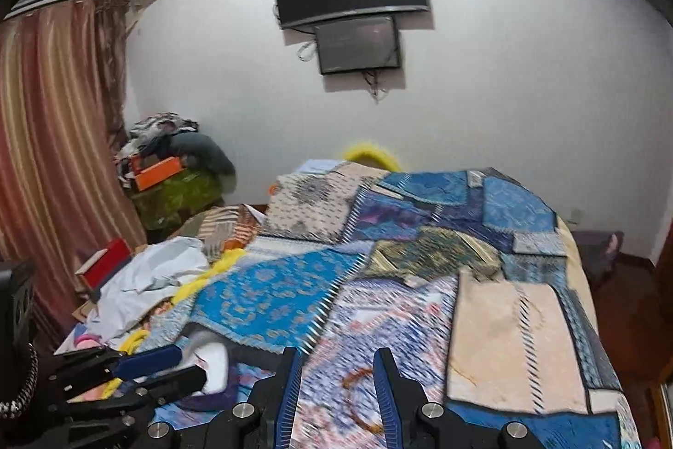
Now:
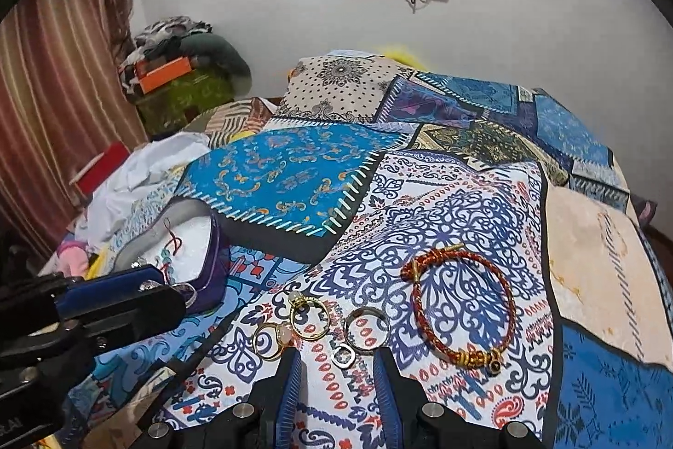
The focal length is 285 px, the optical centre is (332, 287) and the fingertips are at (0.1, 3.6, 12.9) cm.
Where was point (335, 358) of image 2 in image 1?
[304, 430]
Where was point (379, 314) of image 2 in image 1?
[328, 408]
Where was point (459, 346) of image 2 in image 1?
[374, 423]
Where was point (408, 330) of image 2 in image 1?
[345, 415]
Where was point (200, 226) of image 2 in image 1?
[217, 351]
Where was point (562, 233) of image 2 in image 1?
[471, 332]
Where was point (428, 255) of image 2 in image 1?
[357, 373]
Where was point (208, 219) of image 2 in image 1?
[221, 345]
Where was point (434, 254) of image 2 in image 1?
[360, 372]
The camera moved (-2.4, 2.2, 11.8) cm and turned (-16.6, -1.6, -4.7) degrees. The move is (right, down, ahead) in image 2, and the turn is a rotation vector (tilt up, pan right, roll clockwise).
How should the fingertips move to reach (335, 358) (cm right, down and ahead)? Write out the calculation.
In image 1: (304, 430)
Lens distortion: too large to triangulate
Depth ≈ 12.7 cm
Right of the camera = (x - centre x) · depth / focal length = (335 - 332) · 12.7 / 285 = 0.1 cm
Down from the camera = (y - centre y) · depth / focal length = (358 - 287) · 12.7 / 285 = 3.2 cm
Offset = (right, down, depth) - fingertips = (0.1, 3.2, 12.7) - (0.1, 3.6, 12.9) = (0.0, -0.4, -0.2) cm
Between the fingers? yes
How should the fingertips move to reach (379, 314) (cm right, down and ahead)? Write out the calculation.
In image 1: (328, 408)
Lens distortion: small
Corrected for the turn = (328, 408) rotated by (16.6, 1.6, 4.7) degrees = (330, 319)
Disparity in x = 330 - 379 = -49 px
Pixels from centre = 330 - 332 = -2 px
Depth = (focal length · move right - pixels from centre · move ahead) / disparity = (285 · (-2.4) - (-2) · 11.8) / (-49) = (-684 - (-23.6)) / (-49) = -660.4 / (-49) = 13.5 cm
Right of the camera = (x - centre x) · depth / focal length = (379 - 332) · 13.5 / 285 = 2.2 cm
Down from the camera = (y - centre y) · depth / focal length = (314 - 287) · 13.5 / 285 = 1.3 cm
Offset = (right, down, depth) - fingertips = (2.2, 1.3, 13.5) - (0.1, 3.6, 12.9) = (2.1, -2.3, 0.6) cm
Between the fingers? no
